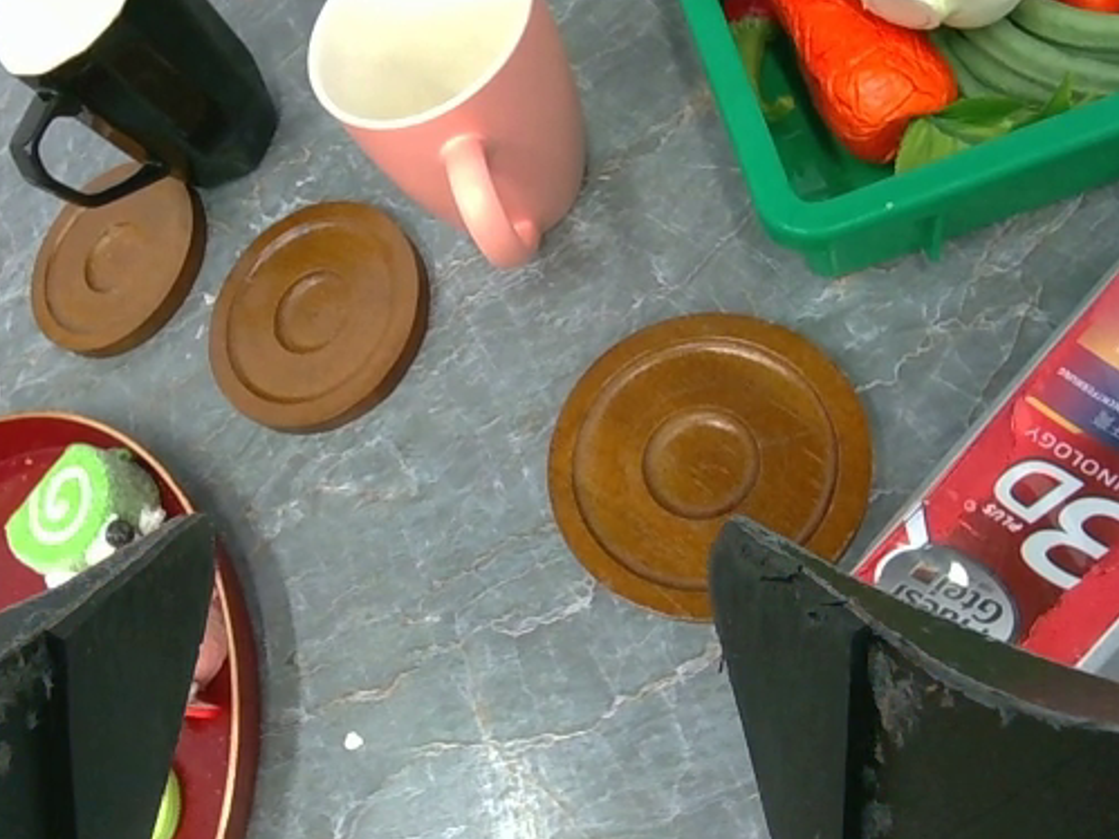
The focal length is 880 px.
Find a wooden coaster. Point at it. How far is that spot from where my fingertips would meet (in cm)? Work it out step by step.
Where the fingertips would meet: at (456, 540), depth ≈ 14.9 cm
Wooden coaster: at (714, 416), depth ≈ 30.8 cm
Forward = object depth - fingertip depth = 30.8 - 14.9 = 15.9 cm
Right of the fingertips ≈ 8.8 cm
Down from the fingertips ≈ -2.5 cm
Distance = √(forward² + right² + down²) = √(15.9² + 8.8² + (-2.5)²) = 18.3 cm
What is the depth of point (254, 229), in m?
0.436
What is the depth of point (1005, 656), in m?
0.088
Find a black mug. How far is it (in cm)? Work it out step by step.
Pixel: (122, 50)
Opposite edges: (11, 71), (231, 30)
Apparent size = √((231 - 11)² + (71 - 30)²) = 224 px
True size ≈ 9.6 cm
Depth = focal length · true size / apparent size = 880 · 9.6 / 224 = 37.7 cm
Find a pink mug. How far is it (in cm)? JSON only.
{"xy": [440, 68], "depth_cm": 33.3}
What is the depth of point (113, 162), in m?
0.496
